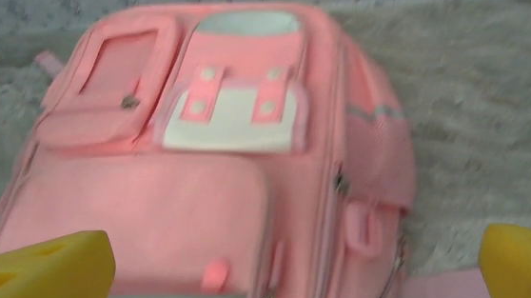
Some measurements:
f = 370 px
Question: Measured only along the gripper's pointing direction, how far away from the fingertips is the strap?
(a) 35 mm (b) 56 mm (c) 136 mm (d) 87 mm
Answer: c

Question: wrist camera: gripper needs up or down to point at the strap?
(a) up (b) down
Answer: b

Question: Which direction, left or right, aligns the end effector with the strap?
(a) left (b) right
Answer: b

